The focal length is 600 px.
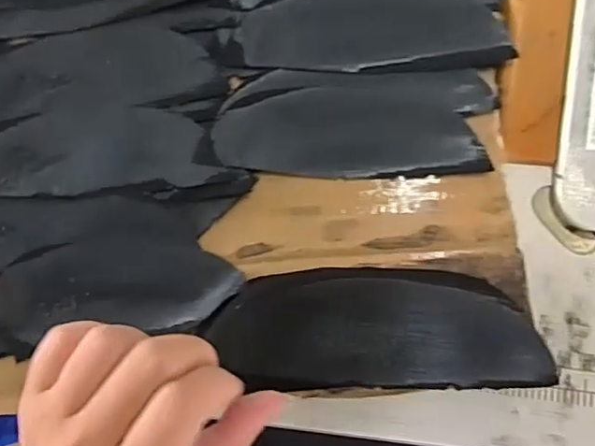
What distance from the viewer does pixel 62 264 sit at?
298mm

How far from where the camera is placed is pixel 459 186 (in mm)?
318

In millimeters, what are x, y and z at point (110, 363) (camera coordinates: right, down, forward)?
(-65, 49, 200)

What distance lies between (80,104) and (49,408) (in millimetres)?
176

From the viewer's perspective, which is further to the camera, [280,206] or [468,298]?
[280,206]

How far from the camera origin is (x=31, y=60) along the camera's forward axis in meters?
0.324

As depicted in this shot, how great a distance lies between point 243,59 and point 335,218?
9.8 centimetres

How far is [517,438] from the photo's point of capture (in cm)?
29.5

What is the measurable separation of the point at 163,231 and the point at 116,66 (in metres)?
0.093

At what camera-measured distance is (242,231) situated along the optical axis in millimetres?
308

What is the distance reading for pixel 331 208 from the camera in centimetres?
31.1

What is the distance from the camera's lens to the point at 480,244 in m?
0.310

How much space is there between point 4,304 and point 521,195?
27.3 centimetres

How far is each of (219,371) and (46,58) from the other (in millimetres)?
210

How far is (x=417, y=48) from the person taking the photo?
33.0cm

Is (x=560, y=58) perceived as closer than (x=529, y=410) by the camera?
No

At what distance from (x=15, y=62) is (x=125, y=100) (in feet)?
0.216

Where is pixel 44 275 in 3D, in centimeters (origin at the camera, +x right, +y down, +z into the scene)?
(-13.1, 2.7, 29.7)

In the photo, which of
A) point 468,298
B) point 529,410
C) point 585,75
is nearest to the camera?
point 468,298

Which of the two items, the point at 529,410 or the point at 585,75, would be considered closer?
the point at 529,410

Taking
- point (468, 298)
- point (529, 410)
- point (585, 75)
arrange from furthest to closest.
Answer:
point (585, 75) > point (529, 410) > point (468, 298)

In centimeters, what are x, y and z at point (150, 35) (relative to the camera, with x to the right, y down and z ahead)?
(-8.0, -9.9, 32.8)

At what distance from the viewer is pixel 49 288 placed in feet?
0.969
